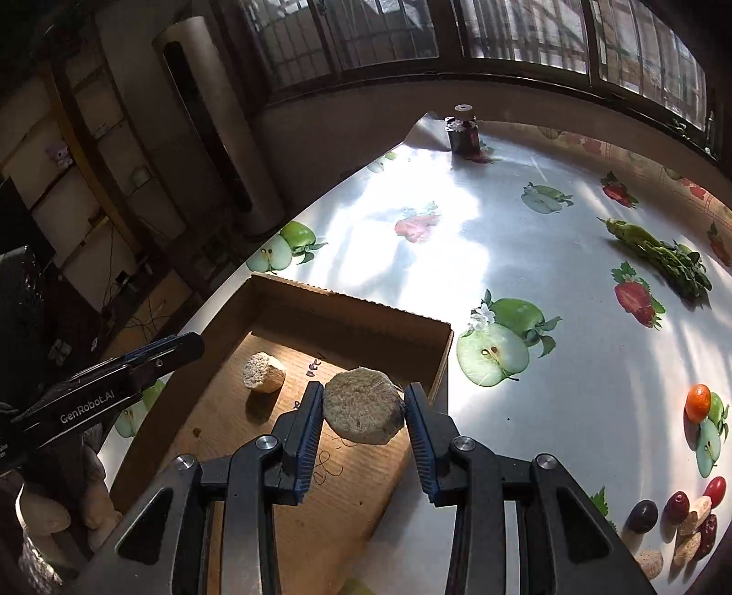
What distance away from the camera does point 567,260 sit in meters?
0.24

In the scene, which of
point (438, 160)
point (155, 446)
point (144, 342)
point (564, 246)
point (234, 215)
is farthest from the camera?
point (234, 215)

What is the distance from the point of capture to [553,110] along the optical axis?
2.097ft

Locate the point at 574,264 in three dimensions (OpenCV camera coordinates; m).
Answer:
(0.226, -0.055, 0.231)

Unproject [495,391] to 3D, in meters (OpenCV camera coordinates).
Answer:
(0.098, 0.055, 0.183)

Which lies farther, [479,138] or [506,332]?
[479,138]

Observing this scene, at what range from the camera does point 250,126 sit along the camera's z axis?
1.48 meters

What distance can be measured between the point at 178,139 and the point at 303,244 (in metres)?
1.71

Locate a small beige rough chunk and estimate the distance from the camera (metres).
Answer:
(263,372), 0.208 metres

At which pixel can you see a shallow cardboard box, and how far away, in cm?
(347, 304), 22.5 cm

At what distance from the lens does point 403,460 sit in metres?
0.17

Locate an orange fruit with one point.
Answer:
(697, 396)

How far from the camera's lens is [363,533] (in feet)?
0.47

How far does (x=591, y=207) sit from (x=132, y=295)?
198.6 cm

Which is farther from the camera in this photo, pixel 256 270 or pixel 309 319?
pixel 256 270

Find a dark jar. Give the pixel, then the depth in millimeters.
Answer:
[462, 133], 400 millimeters

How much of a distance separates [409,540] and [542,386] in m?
0.14

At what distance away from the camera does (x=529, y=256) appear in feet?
0.83

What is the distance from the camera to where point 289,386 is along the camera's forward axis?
22.2cm

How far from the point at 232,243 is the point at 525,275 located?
5.349 ft

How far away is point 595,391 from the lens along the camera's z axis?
155mm

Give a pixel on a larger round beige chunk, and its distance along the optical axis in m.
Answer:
[363, 407], 0.108 m
